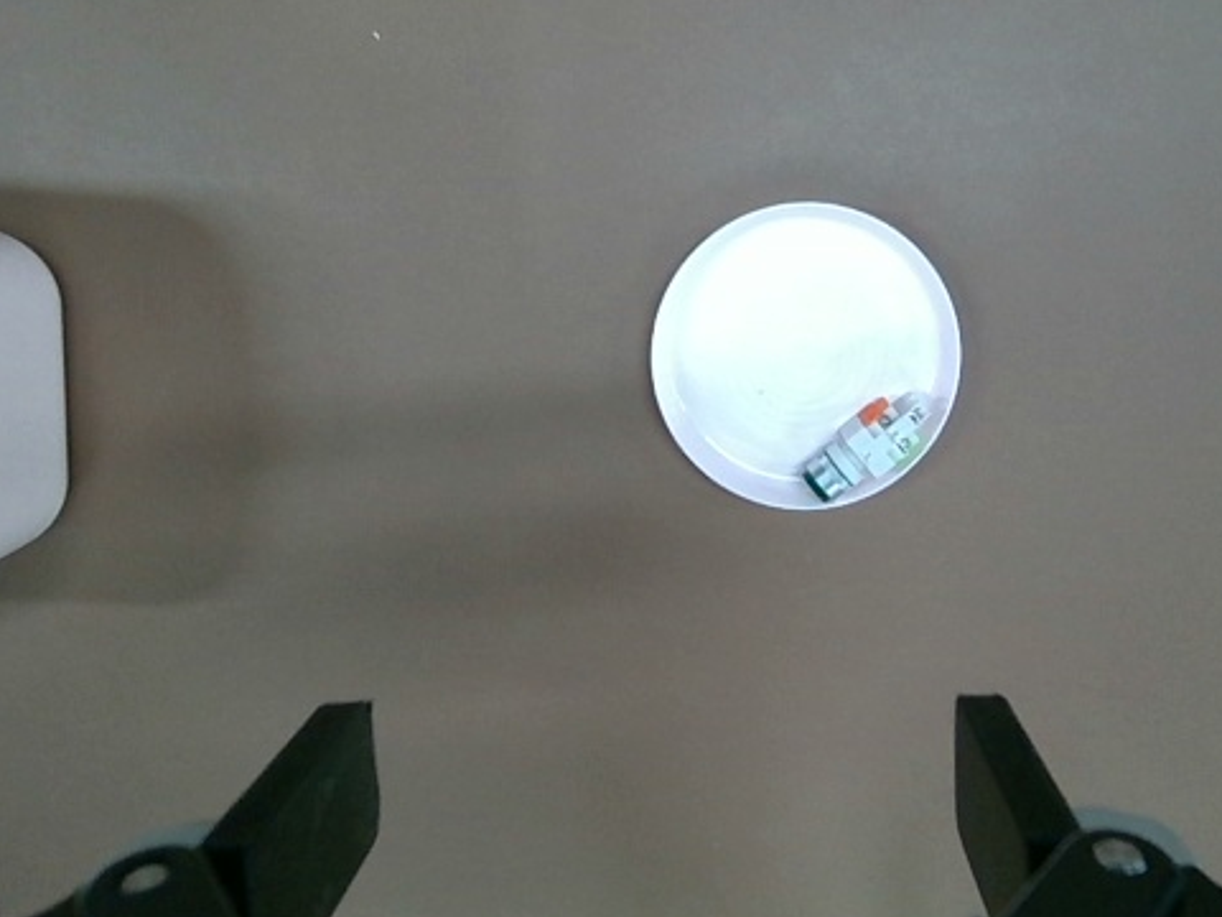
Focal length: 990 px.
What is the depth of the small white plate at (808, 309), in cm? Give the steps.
True size ~ 18.4 cm
Edge pixels: (653, 356), (961, 356)
Apparent size = 961 - 653 = 308 px
Depth = focal length * true size / apparent size = 990 * 18.4 / 308 = 59.1 cm
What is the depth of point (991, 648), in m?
0.62
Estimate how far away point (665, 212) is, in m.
0.59
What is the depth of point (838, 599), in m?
0.62
